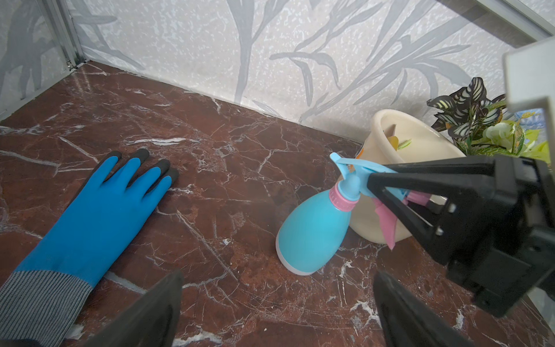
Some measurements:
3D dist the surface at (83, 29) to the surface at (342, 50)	605 millimeters.
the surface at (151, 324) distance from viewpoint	74 millimeters.
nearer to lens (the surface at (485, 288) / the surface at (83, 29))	The surface at (485, 288).
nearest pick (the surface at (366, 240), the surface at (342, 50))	The surface at (366, 240).
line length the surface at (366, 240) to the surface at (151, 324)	414 millimeters.
